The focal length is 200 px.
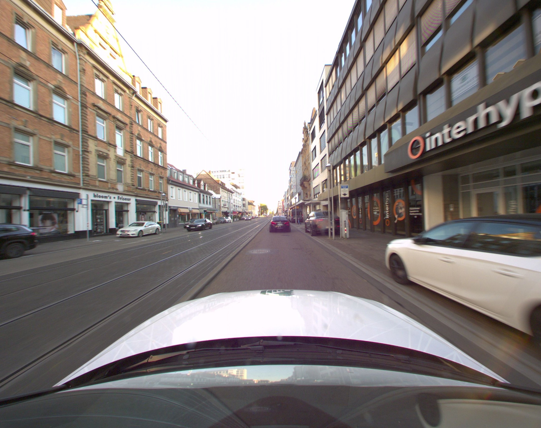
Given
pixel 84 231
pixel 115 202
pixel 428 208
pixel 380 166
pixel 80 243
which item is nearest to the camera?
pixel 428 208

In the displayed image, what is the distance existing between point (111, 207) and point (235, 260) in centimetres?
2004

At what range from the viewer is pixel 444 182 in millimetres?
9010

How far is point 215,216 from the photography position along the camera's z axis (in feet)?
180

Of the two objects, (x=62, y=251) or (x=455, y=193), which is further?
(x=62, y=251)

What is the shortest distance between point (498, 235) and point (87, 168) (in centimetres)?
2462

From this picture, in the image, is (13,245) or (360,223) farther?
(360,223)

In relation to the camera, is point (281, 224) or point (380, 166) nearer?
point (380, 166)

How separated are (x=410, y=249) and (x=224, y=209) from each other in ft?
209

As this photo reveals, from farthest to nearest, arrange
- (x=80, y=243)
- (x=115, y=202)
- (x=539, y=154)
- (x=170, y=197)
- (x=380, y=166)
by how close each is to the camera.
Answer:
(x=170, y=197) → (x=115, y=202) → (x=80, y=243) → (x=380, y=166) → (x=539, y=154)

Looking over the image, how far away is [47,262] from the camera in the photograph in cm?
814

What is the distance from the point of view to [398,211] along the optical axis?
1124cm

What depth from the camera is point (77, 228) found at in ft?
55.0

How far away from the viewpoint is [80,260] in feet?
24.7

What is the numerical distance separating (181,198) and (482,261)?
125ft

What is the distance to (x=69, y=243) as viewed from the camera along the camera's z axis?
14.3m

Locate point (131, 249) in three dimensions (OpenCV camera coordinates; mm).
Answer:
(-7074, 1784, 10034)

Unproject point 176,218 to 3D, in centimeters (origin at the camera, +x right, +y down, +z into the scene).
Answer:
(-1616, 95, 3349)

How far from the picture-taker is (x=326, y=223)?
43.1 feet

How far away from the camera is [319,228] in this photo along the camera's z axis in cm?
1323

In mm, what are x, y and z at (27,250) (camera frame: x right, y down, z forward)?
(-11913, 1787, 9774)

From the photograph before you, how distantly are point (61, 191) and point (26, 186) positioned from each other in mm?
2196

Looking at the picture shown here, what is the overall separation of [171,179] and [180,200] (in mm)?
4035
